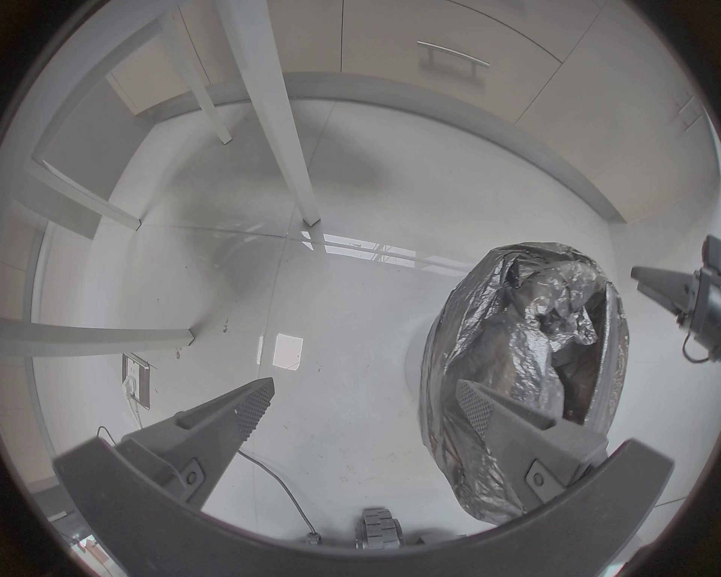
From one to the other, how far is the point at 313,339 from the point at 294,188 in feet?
0.774

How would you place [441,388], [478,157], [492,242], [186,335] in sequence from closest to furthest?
[441,388], [186,335], [492,242], [478,157]

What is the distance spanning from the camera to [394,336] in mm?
328

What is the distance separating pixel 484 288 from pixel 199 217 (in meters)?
0.514

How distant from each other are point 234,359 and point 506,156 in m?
0.885

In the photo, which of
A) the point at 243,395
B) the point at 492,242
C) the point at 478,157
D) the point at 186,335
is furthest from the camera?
the point at 478,157

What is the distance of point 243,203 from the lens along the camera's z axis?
34.6 cm

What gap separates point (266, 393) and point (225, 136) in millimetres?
598

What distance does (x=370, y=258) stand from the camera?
0.347 metres

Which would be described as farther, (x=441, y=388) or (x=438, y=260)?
(x=438, y=260)

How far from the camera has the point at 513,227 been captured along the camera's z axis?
1.288 ft

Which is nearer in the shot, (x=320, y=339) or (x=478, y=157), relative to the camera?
(x=320, y=339)

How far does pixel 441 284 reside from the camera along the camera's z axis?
0.351 m

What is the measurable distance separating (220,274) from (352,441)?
39.3 centimetres

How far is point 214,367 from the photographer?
0.289m

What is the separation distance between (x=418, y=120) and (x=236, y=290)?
2.062 ft

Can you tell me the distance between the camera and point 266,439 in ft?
0.904

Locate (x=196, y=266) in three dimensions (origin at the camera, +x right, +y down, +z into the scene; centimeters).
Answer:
(-33.0, -4.3, 31.6)

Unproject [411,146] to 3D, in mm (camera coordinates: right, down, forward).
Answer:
(123, -349, 404)

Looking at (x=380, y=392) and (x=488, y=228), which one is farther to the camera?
(x=488, y=228)

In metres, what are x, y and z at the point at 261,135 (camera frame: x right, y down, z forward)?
(-0.255, -0.391, 0.380)

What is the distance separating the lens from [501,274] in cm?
12.5

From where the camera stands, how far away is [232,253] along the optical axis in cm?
32.7
